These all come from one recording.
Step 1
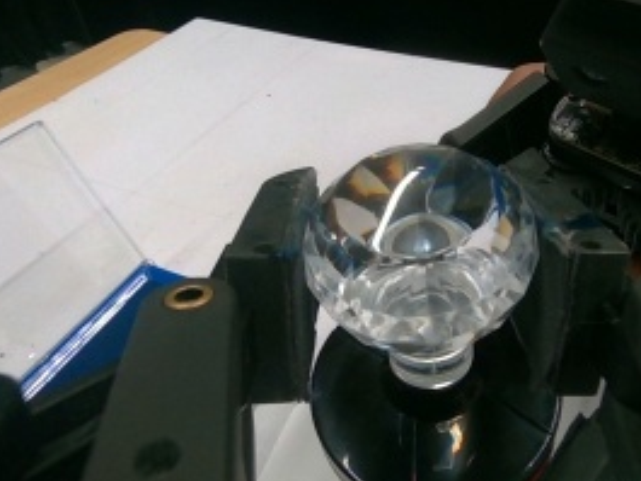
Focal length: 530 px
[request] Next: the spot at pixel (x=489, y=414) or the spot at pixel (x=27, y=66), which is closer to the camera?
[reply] The spot at pixel (x=489, y=414)
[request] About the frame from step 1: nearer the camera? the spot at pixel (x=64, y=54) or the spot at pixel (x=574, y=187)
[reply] The spot at pixel (x=574, y=187)
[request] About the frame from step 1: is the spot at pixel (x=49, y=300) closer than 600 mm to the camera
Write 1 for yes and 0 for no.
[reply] 1
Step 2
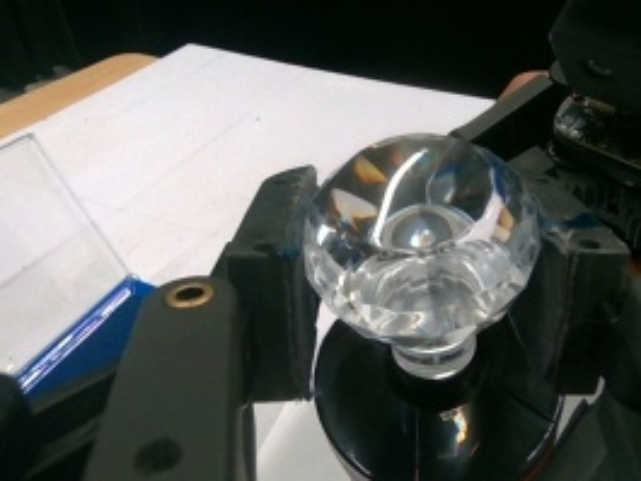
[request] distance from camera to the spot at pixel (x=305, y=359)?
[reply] About 89 mm
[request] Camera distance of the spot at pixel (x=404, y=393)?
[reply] About 101 mm
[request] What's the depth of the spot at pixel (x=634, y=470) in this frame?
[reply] About 65 mm
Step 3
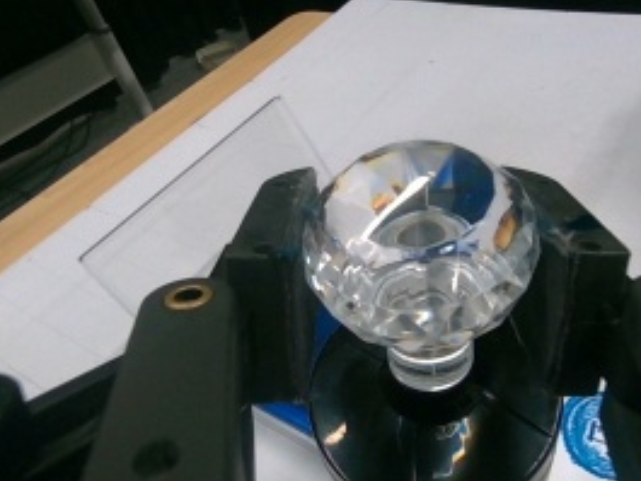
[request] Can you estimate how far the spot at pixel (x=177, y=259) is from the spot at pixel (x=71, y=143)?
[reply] About 1893 mm
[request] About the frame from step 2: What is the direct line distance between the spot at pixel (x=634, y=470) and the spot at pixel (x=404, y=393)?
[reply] About 44 mm
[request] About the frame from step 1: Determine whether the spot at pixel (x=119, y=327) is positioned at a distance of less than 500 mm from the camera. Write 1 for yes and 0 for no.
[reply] 1
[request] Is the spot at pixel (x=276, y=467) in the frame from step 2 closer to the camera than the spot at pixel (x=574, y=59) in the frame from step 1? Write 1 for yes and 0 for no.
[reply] 0
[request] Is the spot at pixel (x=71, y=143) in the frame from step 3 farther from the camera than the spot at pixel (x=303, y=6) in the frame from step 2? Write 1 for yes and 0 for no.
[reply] 1
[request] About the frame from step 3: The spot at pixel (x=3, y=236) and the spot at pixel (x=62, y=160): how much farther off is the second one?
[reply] About 1475 mm
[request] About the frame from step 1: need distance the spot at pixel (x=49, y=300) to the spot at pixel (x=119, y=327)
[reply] About 63 mm
